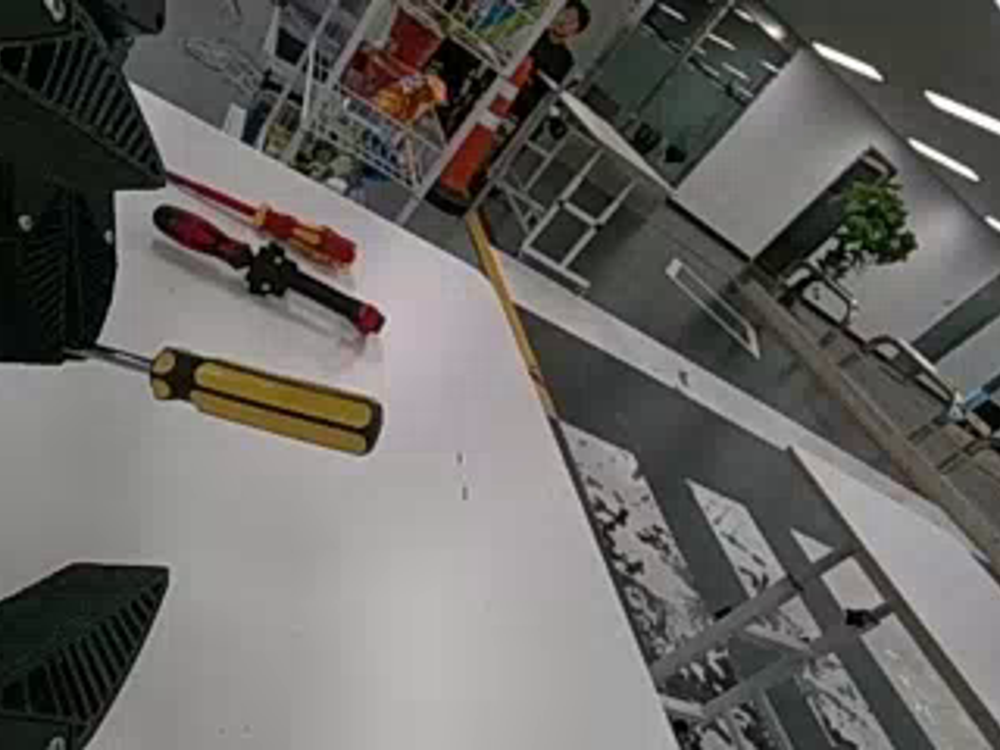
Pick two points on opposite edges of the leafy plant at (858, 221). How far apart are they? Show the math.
Actual size ≈ 78.7 cm
Edge pixels: (849, 188), (870, 263)
Apparent size = sqrt((870 - 849)^2 + (263 - 188)^2) = 78 px
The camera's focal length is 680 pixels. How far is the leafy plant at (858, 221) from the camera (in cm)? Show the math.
Distance from the camera = focal length * actual size / apparent size = 680 * 78.7 / 78 = 686.1 cm
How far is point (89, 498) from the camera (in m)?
0.33
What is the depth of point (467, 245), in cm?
333.3
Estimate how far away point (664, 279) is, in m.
5.55
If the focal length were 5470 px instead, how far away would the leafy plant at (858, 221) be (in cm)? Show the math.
Distance from the camera = focal length * actual size / apparent size = 5470 * 78.7 / 78 = 5519.1 cm
